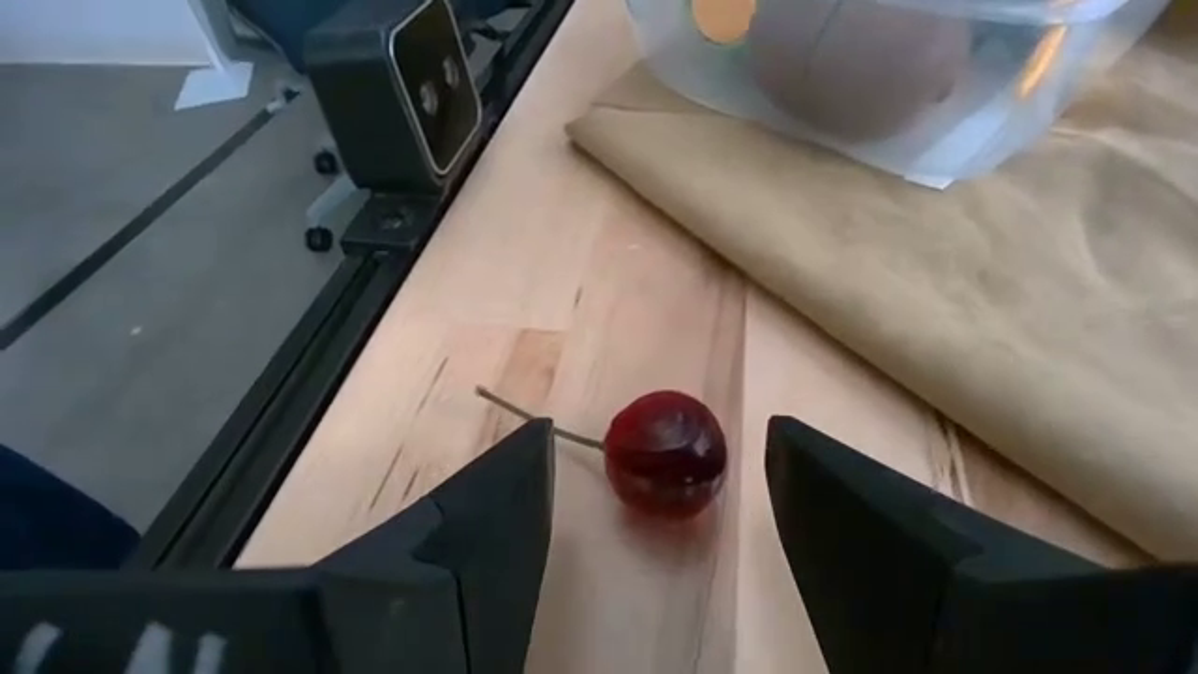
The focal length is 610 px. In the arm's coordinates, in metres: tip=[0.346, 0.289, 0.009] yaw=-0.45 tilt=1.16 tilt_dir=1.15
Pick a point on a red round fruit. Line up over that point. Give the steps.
Red round fruit: pixel (663, 440)
Where the gripper would land: (670, 442)
Offset right in the image ≈ -0.001 m
Offset up in the image ≈ 0.000 m
Image right, in the arm's axes = (cos(yaw), sin(yaw)) = (cos(-0.45), sin(-0.45)) = (0.900, -0.435)
Image up, in the arm's axes = (-sin(yaw), cos(yaw)) = (0.435, 0.900)
Move = offset right * image right + offset up * image up = -0.001 * (0.900, -0.435) + 0.000 * (0.435, 0.900) = (-0.001, 0.000) m
New position = tip + move = (0.346, 0.289) + (-0.001, 0.000) = (0.345, 0.289) m
Distance to move = sqrt((-0.001)^2 + 0.000^2) = 0.001 m
Lined up already (within 0.02 m)? 0.001 < 0.02, so yes
